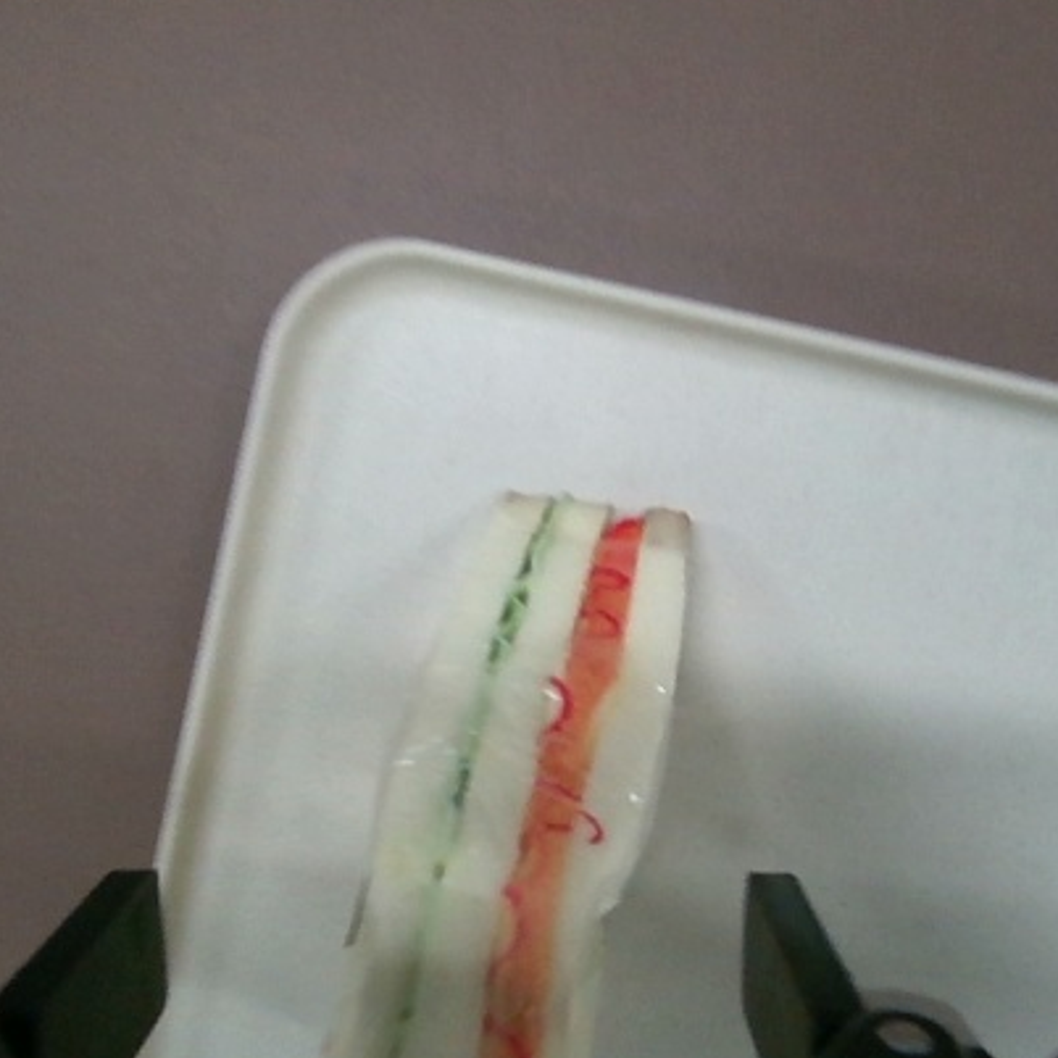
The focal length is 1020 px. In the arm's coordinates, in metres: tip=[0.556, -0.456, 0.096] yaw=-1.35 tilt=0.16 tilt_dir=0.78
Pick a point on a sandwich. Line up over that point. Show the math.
Sandwich: pixel (519, 830)
Going straight down, the gripper lands at: (476, 861)
Error right in the image ≈ 0.008 m
Error up in the image ≈ 0.003 m
Image right, in the arm's axes = (cos(yaw), sin(yaw)) = (cos(-1.35), sin(-1.35)) = (0.219, -0.976)
Image up, in the arm's axes = (-sin(yaw), cos(yaw)) = (0.976, 0.219)
Move = error right × image right + error up × image up = 0.008 × (0.219, -0.976) + 0.003 × (0.976, 0.219) = (0.005, -0.007) m
New position = tip + move = (0.556, -0.456) + (0.005, -0.007) = (0.561, -0.463) m
Distance to move = √(0.005² + (-0.007)²) = 0.009 m
Already lined up (within 0.02 m)? 0.009 < 0.02, so yes
